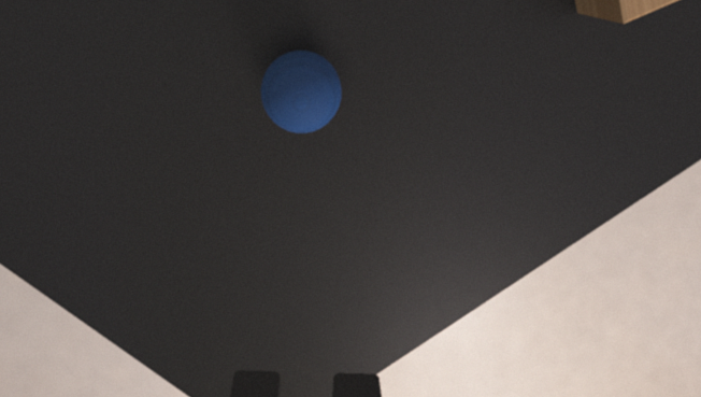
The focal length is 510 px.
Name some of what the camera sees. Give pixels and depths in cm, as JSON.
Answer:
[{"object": "ball", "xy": [301, 91], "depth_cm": 25.3}]

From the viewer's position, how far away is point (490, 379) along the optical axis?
1.354 metres

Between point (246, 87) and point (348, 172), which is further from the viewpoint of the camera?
point (348, 172)

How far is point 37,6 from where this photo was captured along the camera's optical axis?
26.2 cm

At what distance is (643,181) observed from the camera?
0.341m

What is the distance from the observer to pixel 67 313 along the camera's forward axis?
115.6cm

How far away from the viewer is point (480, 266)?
35.9cm

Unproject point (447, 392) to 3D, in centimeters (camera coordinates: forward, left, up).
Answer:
(136.3, -25.3, -50.6)

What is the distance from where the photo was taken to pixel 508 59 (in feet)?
0.980

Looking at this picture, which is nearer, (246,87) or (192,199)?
(246,87)

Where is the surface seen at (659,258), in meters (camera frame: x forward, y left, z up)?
(1.229, -0.704, -0.138)

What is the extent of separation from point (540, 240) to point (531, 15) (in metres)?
0.146

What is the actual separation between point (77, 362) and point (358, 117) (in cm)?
122.3

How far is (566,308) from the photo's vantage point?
1.270 metres

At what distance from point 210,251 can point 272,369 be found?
0.112 m

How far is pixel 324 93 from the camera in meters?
0.257

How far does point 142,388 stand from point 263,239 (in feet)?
3.765
